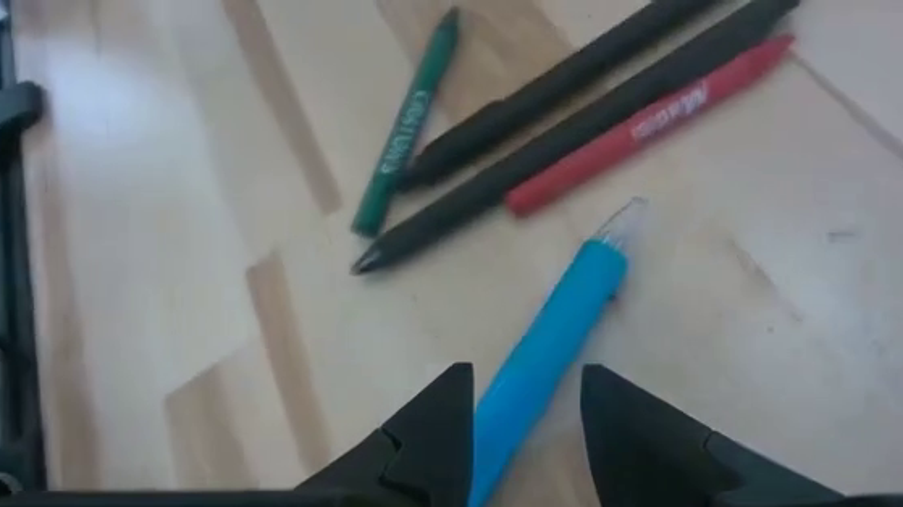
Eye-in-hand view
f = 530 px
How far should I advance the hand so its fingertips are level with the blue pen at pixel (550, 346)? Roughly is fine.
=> That'd be 0.02 metres.
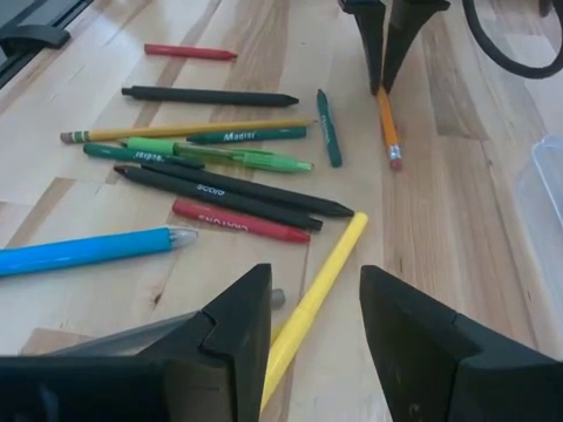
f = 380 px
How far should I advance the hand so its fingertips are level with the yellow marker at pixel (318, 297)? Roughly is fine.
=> That'd be 0.08 metres.
